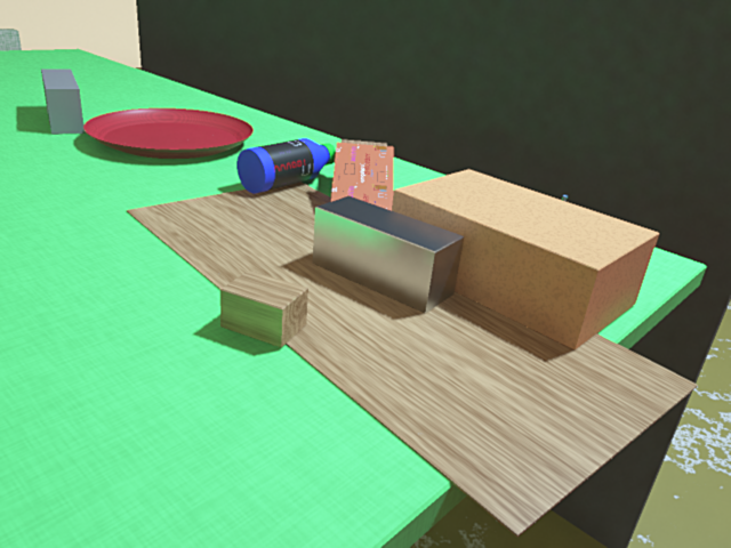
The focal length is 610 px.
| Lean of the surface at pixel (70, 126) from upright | 0 degrees |
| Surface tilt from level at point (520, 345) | 0 degrees |
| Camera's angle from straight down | 63 degrees |
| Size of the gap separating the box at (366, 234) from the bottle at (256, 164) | 6.5 inches |
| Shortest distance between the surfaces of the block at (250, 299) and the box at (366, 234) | 3.5 inches |
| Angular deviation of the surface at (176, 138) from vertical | 90 degrees |
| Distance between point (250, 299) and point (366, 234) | 5.3 inches |
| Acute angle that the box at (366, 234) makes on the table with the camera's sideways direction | 38 degrees |
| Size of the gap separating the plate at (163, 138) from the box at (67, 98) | 0.5 inches |
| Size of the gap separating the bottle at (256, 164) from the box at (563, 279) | 8.0 inches |
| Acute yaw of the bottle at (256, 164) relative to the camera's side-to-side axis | 49 degrees |
